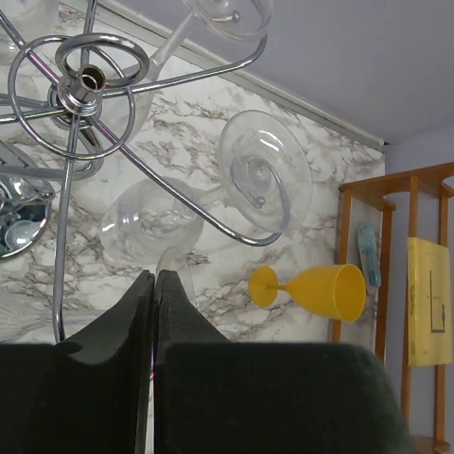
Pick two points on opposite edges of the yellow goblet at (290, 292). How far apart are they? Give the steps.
Real size ≈ 18.2 cm
Edge pixels: (250, 292), (365, 292)
Apparent size = 365 - 250 = 115 px
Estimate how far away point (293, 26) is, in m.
0.572
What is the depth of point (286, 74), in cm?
70.1
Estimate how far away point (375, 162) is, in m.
0.911
